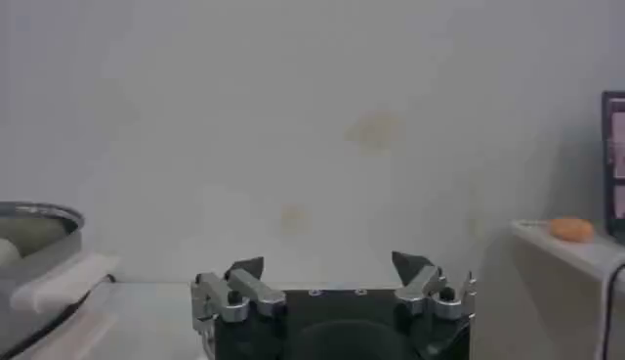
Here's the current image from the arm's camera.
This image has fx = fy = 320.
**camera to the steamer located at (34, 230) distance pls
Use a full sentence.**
The distance from the camera to the steamer located at (34, 230) is 15.8 inches.

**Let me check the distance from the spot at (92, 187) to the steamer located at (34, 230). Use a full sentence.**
The spot at (92, 187) and the steamer located at (34, 230) sit about 8.6 inches from each other.

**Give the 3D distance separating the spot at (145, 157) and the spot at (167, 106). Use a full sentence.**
Between the spot at (145, 157) and the spot at (167, 106), the distance is 4.2 inches.

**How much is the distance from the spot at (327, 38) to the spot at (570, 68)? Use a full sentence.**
Taking depth into account, the spot at (327, 38) and the spot at (570, 68) are 18.1 inches apart.

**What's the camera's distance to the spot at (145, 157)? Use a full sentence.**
The spot at (145, 157) is at a depth of 23.3 inches.

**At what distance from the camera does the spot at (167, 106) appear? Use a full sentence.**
The spot at (167, 106) appears at a camera distance of 22.5 inches.

